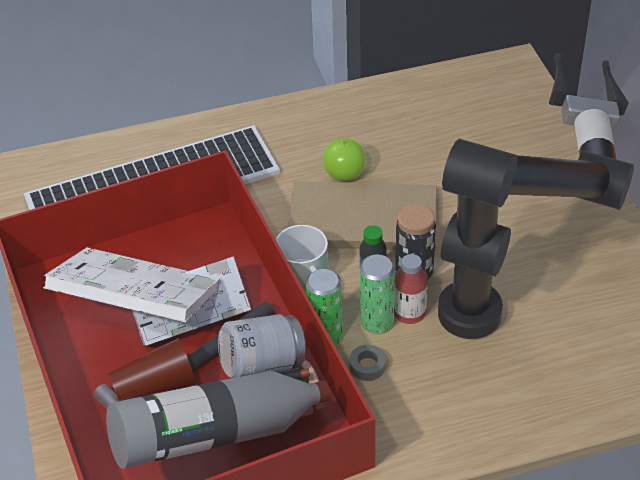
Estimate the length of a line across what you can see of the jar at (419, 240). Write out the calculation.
Physical size ≈ 6.0 cm
Endpoints: (396, 240), (434, 241)
Apparent size = √((434 - 396)² + (241 - 240)²) = 38 px
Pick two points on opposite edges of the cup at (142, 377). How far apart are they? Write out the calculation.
Physical size ≈ 11.5 cm
Endpoints: (114, 389), (187, 359)
Apparent size = √((187 - 114)² + (389 - 359)²) = 79 px
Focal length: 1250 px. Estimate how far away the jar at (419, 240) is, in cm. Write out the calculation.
Distance = focal length · physical size / apparent size = 1250 · 6.0 / 38 = 197.4 cm
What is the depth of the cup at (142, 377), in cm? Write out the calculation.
Distance = focal length · physical size / apparent size = 1250 · 11.5 / 79 = 182.0 cm
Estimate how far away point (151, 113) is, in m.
3.784
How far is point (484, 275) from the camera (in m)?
1.887
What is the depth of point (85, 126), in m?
3.752
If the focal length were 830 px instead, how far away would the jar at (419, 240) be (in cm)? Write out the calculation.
Distance = focal length · physical size / apparent size = 830 · 6.0 / 38 = 131.1 cm
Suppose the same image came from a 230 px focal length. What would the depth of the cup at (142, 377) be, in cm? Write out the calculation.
Distance = focal length · physical size / apparent size = 230 · 11.5 / 79 = 33.5 cm
